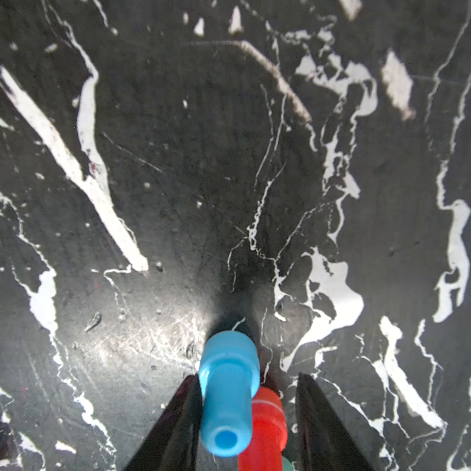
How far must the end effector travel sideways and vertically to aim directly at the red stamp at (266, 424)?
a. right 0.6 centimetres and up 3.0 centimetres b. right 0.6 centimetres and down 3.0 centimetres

b

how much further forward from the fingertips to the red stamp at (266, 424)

0.6 centimetres.

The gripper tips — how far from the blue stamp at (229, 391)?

0.8 centimetres.

